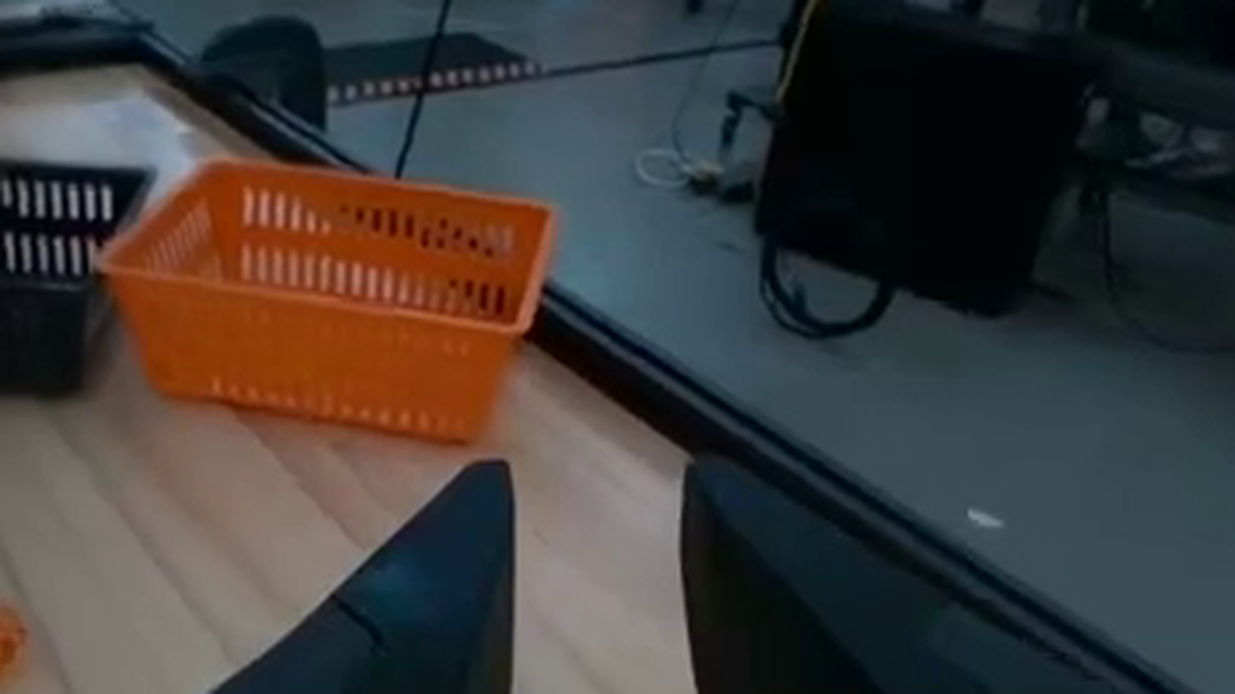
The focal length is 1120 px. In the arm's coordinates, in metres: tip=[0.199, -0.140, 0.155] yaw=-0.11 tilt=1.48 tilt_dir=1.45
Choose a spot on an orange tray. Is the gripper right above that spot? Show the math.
Orange tray: at (388, 261)
Going straight down, the gripper lands: below the picture
Offset right in the picture ~ -0.043 m
Offset up in the picture ~ 0.353 m
Picture right, in the arm's axes = (cos(yaw), sin(yaw)) = (cos(-0.11), sin(-0.11)) = (0.994, -0.110)
Picture up, in the arm's axes = (-sin(yaw), cos(yaw)) = (0.110, 0.994)
Move = offset right * picture right + offset up * picture up = -0.043 * (0.994, -0.110) + 0.353 * (0.110, 0.994) = (-0.004, 0.356) m
Goal = tip + move = (0.199, -0.140) + (-0.004, 0.356) = (0.195, 0.216) m
Distance to move = sqrt((-0.004)**2 + 0.356**2) = 0.356 m
Lined up (within 0.02 m)? 0.356 >= 0.02, so no
